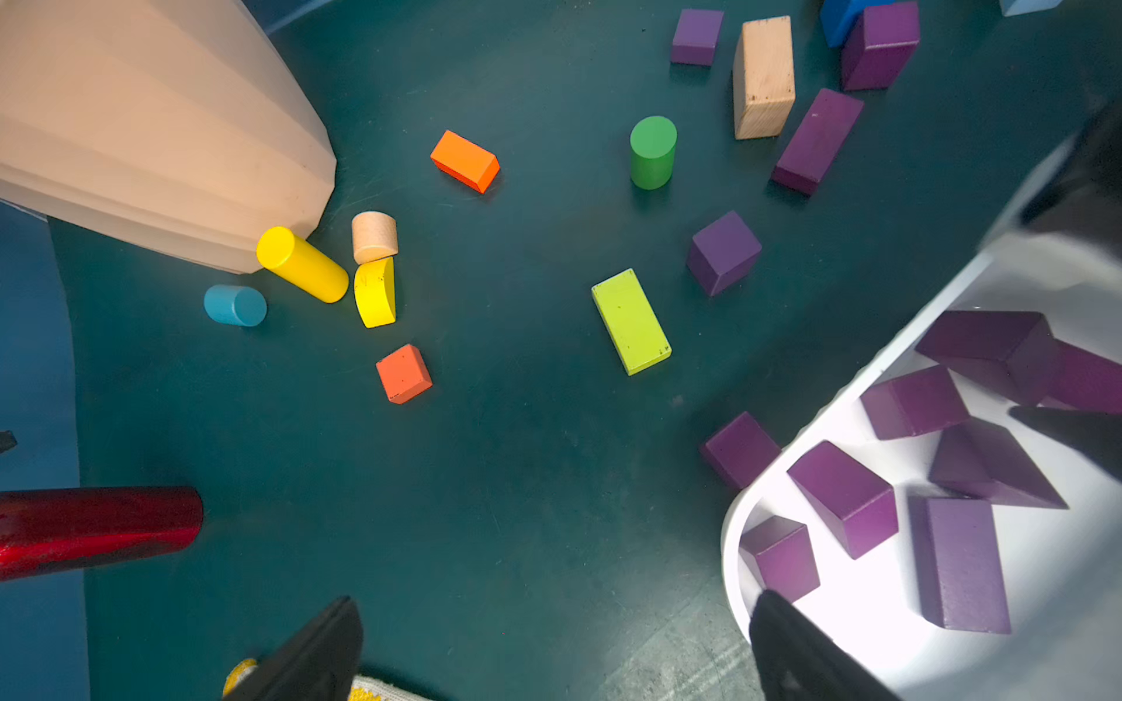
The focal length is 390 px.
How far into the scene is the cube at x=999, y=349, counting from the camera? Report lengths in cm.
19.6 centimetres.
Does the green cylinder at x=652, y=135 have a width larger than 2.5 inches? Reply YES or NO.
NO.
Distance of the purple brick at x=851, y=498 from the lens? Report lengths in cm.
20.4 centimetres.
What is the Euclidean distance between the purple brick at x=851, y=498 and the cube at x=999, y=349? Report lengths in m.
0.100 metres.
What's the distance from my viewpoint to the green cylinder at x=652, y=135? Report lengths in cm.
25.5 centimetres.
